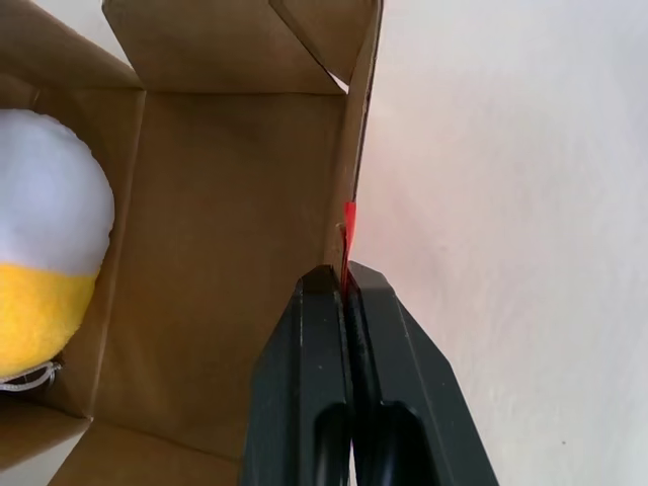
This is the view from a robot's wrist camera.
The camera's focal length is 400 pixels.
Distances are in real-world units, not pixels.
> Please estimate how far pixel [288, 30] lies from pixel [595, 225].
12.6 centimetres
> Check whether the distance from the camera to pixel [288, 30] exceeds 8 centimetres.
Yes
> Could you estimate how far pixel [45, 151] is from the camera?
13.3 centimetres
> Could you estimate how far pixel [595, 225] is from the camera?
14.2 centimetres
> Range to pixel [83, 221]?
14.1 centimetres
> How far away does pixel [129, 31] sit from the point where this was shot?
12.8 centimetres
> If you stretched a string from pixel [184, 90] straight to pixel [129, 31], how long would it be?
3.4 centimetres
